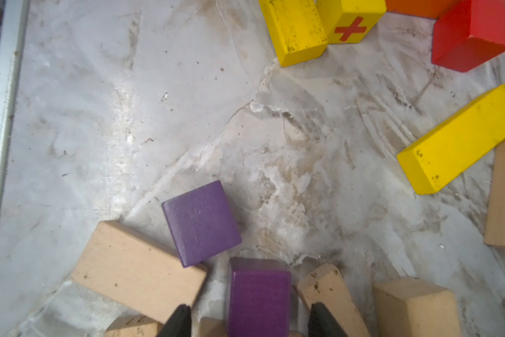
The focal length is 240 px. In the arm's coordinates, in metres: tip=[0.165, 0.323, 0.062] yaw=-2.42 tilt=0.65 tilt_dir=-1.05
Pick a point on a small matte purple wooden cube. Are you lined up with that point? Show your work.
Small matte purple wooden cube: pixel (259, 302)
Spot straight below the gripper: (247, 303)
Gap right in the picture ≈ 0.005 m
Gap up in the picture ≈ 0.000 m
Picture right, in the arm's axes = (cos(yaw), sin(yaw)) = (cos(-2.42), sin(-2.42)) = (-0.751, -0.661)
Picture up, in the arm's axes = (-sin(yaw), cos(yaw)) = (0.661, -0.751)
Move = gap right × picture right + gap up × picture up = 0.005 × (-0.751, -0.661) + 0.000 × (0.661, -0.751) = (-0.004, -0.003) m
New position = tip + move = (0.165, 0.323) + (-0.004, -0.003) = (0.161, 0.320) m
Distance to move = √((-0.004)² + (-0.003)²) = 0.005 m
Lined up (within 0.02 m)? 0.005 < 0.02, so yes
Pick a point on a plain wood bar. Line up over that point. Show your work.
Plain wood bar: pixel (136, 267)
Spot straight below the gripper: (247, 303)
Gap right in the picture ≈ -0.055 m
Gap up in the picture ≈ 0.014 m
Picture right, in the arm's axes = (cos(yaw), sin(yaw)) = (cos(-2.42), sin(-2.42)) = (-0.751, -0.661)
Picture up, in the arm's axes = (-sin(yaw), cos(yaw)) = (0.661, -0.751)
Move = gap right × picture right + gap up × picture up = -0.055 × (-0.751, -0.661) + 0.014 × (0.661, -0.751) = (0.051, 0.026) m
New position = tip + move = (0.165, 0.323) + (0.051, 0.026) = (0.216, 0.349) m
Distance to move = √(0.051² + 0.026²) = 0.057 m
Already lined up (within 0.02 m)? 0.057 ≥ 0.02, so no
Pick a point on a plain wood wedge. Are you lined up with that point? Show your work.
Plain wood wedge: pixel (333, 294)
Spot straight below the gripper: (247, 303)
Gap right in the picture ≈ 0.050 m
Gap up in the picture ≈ -0.002 m
Picture right, in the arm's axes = (cos(yaw), sin(yaw)) = (cos(-2.42), sin(-2.42)) = (-0.751, -0.661)
Picture up, in the arm's axes = (-sin(yaw), cos(yaw)) = (0.661, -0.751)
Move = gap right × picture right + gap up × picture up = 0.050 × (-0.751, -0.661) + (-0.002) × (0.661, -0.751) = (-0.039, -0.032) m
New position = tip + move = (0.165, 0.323) + (-0.039, -0.032) = (0.126, 0.291) m
Distance to move = √((-0.039)² + (-0.032)²) = 0.050 m
Lined up (within 0.02 m)? 0.050 ≥ 0.02, so no
